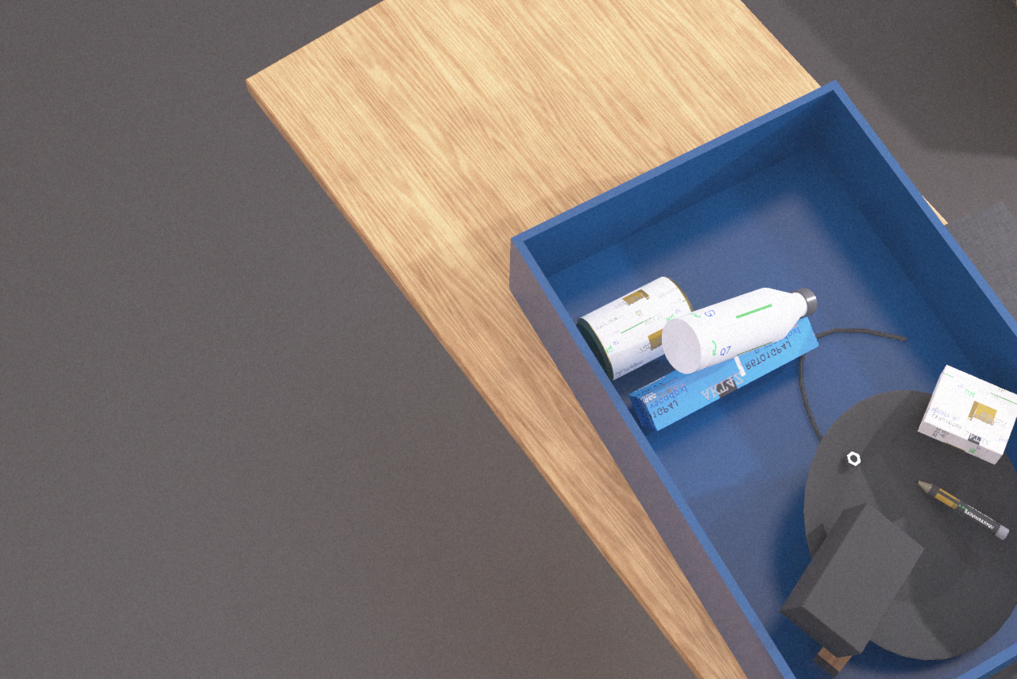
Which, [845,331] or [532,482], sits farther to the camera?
[532,482]

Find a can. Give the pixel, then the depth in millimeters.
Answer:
(633, 326), 1654 millimeters

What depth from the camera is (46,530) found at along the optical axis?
248.9 centimetres

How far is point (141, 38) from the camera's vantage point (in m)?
2.859

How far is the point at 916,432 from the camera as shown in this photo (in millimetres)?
1633

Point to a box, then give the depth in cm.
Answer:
(970,414), 159.4 cm

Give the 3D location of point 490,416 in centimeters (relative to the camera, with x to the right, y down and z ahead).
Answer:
(-2.9, 12.3, 257.6)

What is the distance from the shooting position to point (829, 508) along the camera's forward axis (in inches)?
61.98

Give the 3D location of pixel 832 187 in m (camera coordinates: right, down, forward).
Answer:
(0.364, -0.171, 1.807)

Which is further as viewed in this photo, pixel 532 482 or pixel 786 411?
pixel 532 482

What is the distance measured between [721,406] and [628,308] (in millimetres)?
148

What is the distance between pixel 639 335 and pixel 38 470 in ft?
4.117

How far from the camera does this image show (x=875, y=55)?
286.5cm

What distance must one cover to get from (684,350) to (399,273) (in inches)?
14.15

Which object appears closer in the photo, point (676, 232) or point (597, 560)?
point (676, 232)

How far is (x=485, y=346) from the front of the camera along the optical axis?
68.06 inches

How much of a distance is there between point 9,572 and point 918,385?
1.451 metres

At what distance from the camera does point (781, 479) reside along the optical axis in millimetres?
1666

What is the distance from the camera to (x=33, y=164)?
2.752 m
